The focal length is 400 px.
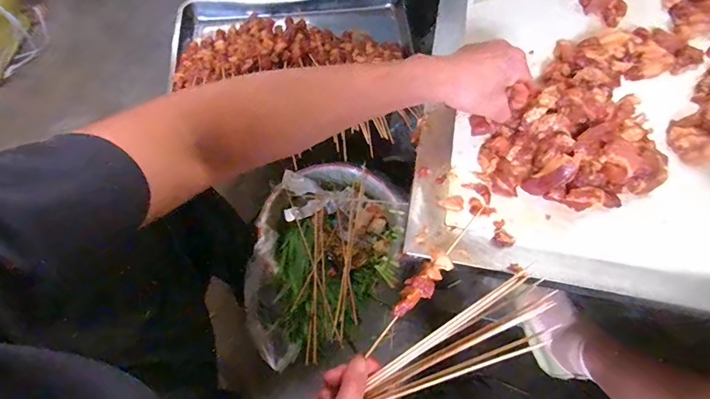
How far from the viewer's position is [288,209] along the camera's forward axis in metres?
0.696

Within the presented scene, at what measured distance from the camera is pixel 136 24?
4.178 feet

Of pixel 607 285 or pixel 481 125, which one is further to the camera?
pixel 481 125

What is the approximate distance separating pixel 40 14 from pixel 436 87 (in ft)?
4.096

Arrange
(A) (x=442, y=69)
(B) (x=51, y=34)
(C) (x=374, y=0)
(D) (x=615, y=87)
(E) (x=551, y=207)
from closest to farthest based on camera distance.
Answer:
(A) (x=442, y=69), (E) (x=551, y=207), (D) (x=615, y=87), (C) (x=374, y=0), (B) (x=51, y=34)

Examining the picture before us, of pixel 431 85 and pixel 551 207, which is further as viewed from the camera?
pixel 551 207

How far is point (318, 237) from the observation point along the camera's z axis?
0.650 m

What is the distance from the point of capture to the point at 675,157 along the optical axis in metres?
0.441

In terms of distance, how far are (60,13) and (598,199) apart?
1.441 metres

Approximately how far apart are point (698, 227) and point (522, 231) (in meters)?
0.177

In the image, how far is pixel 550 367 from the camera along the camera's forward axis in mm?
694

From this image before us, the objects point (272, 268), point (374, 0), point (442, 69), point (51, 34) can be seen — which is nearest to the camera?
point (442, 69)

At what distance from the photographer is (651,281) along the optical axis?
0.382 metres

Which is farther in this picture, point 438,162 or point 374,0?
point 374,0

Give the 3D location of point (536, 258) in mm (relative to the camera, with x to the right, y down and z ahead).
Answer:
(179, 59, 397)

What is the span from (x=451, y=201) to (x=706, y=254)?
9.84 inches

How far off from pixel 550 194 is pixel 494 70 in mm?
140

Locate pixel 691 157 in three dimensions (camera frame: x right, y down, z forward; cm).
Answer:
(36.4, -4.6, 43.5)

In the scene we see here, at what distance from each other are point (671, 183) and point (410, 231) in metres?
0.286

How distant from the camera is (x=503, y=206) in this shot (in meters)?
0.417

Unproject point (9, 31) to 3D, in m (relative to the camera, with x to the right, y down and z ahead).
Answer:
(-0.895, -0.436, 1.042)

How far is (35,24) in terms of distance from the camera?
3.601ft

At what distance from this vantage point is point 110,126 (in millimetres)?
263
